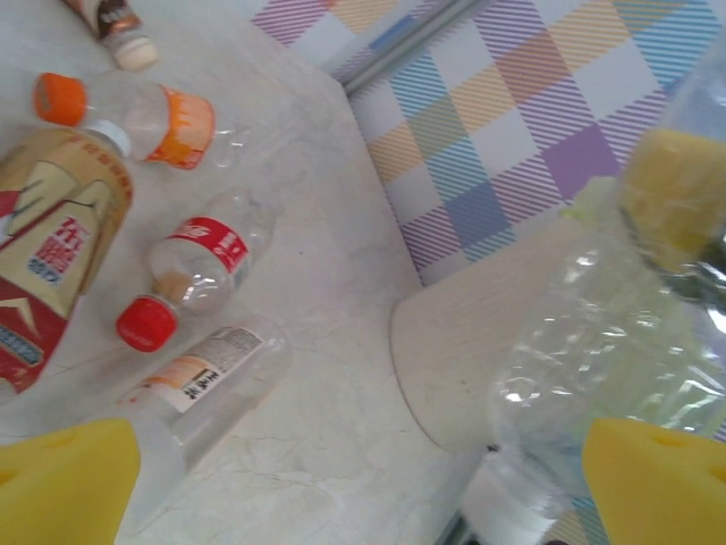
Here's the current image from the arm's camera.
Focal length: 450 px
### What is the distance between the camera and the orange-capped bottle at pixel (148,111) (mm)?
309 millimeters

### At what distance from the camera does point (212,153) appear (mm)?
362 millimeters

### The white label at pixel (204,380) vs point (516,478), which is nearer the lens?
point (516,478)

### Which is the closer of the two, point (99,64) or the red-labelled bottle at pixel (199,256)?
the red-labelled bottle at pixel (199,256)

### How far apart are the white label at pixel (204,380) and the red-labelled bottle at pixel (199,256) in real space, point to point (mm)?
82 millimeters

### Which is the closer of the two, point (100,499) or point (537,48)?
point (100,499)

### How far does point (550,137) lie from the point of view of this shot (mm)?
692 millimeters

